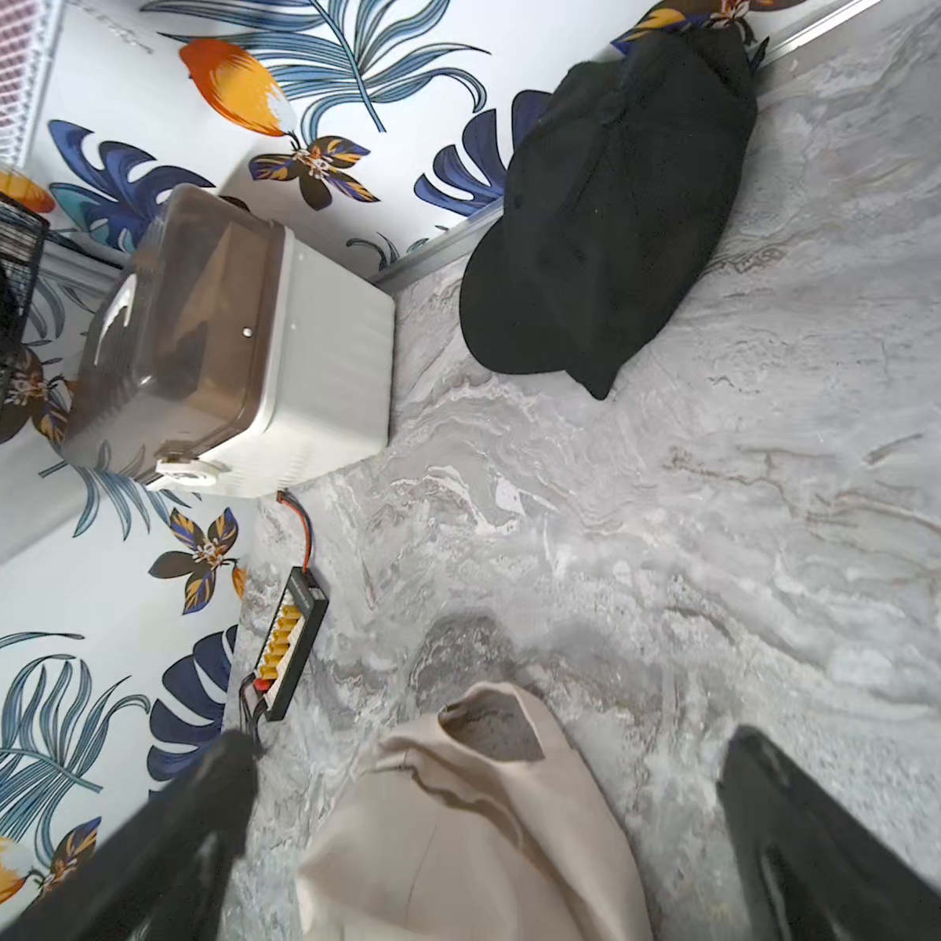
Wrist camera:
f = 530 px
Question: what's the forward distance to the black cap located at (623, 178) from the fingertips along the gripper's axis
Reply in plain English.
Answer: In the gripper's forward direction, the gap from the tips to the black cap located at (623, 178) measures 25.7 cm.

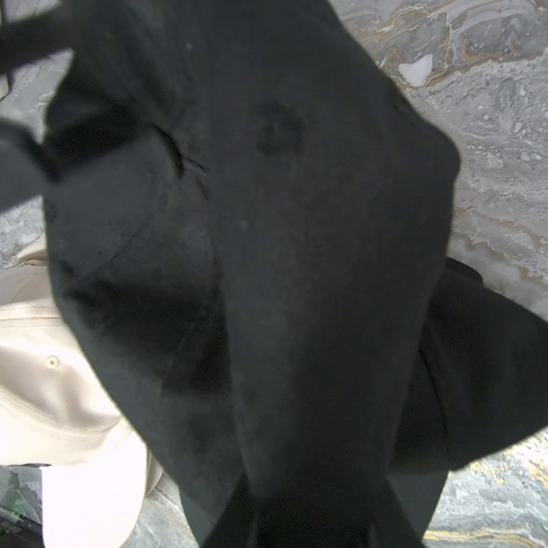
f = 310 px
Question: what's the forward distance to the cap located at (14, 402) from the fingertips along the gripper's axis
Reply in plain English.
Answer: In the gripper's forward direction, the gap from the tips to the cap located at (14, 402) measures 9.0 cm.

